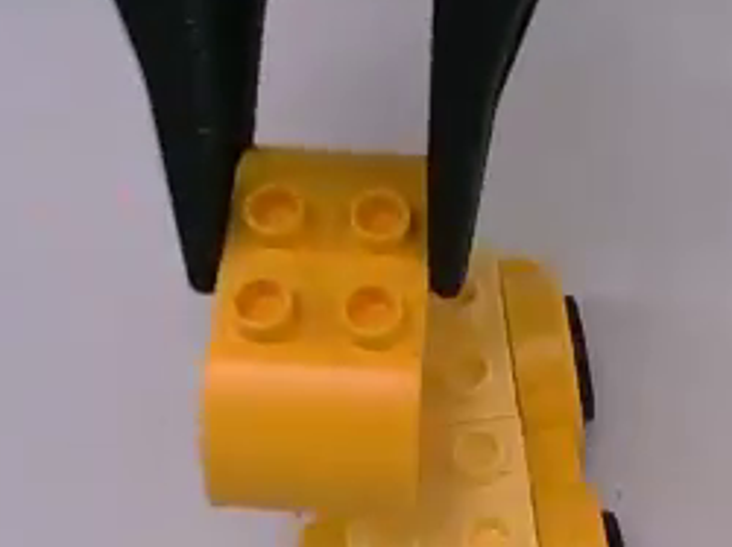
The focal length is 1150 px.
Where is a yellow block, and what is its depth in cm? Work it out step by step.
Location: (317, 329)
Opposite edges: (306, 506), (324, 153)
Span in the image = √((324 − 306)² + (506 − 153)²) = 353 px
True span ≈ 5.5 cm
Distance from the camera = focal length × true span / span in the image = 1150 × 5.5 / 353 = 17.9 cm
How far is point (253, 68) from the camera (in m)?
0.193
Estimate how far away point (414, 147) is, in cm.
28.5
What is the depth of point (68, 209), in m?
0.290
